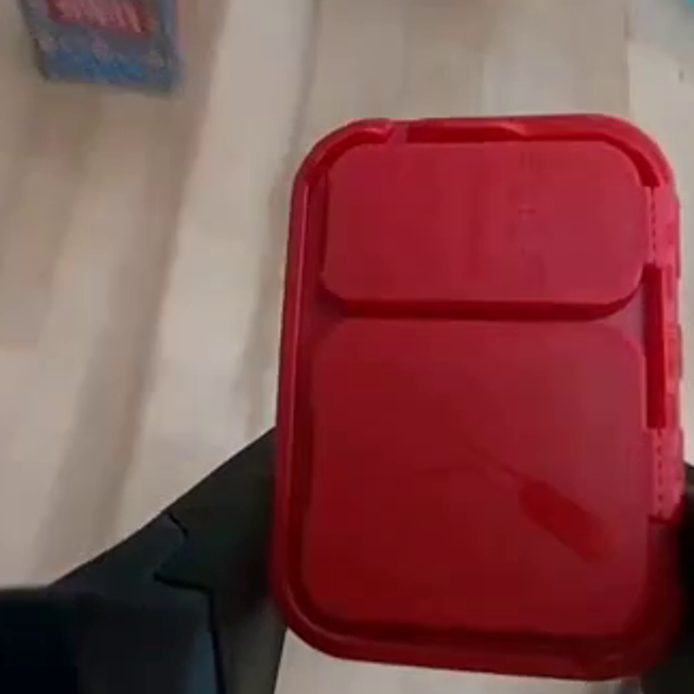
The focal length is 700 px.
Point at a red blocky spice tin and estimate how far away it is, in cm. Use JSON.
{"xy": [474, 538], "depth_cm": 7.6}
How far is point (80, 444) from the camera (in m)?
0.272
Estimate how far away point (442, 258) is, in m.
0.083
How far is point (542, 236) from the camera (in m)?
0.082
